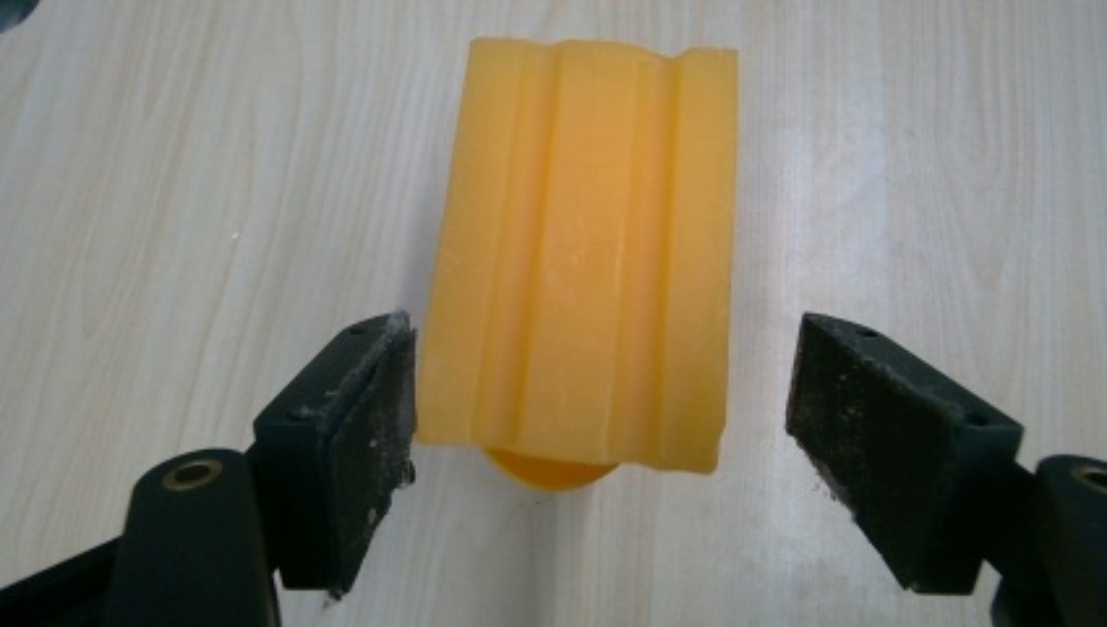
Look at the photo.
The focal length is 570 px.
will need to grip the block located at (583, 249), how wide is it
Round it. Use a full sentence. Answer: To fit around the block located at (583, 249), the fingers should spread 7 cm.
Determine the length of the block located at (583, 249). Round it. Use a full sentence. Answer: The longest visible dimension of the block located at (583, 249) is 12 cm.
